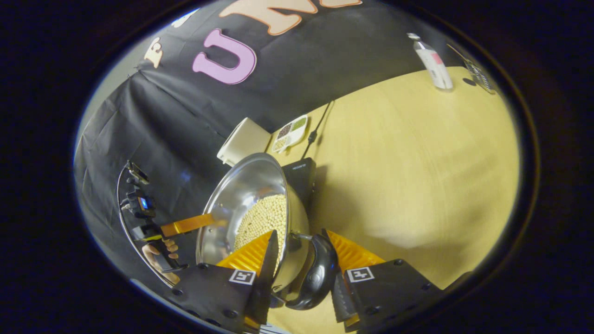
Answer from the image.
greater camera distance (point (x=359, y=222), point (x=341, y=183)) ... Point (x=341, y=183).
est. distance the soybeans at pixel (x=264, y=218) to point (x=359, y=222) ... 6.4 in.
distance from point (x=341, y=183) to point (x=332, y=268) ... 8.8 in.
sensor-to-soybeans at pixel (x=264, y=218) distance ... 9.8 in.
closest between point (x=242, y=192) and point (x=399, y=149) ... Point (x=399, y=149).
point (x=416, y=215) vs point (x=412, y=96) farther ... Point (x=412, y=96).
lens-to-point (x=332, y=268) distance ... 3.0 in.
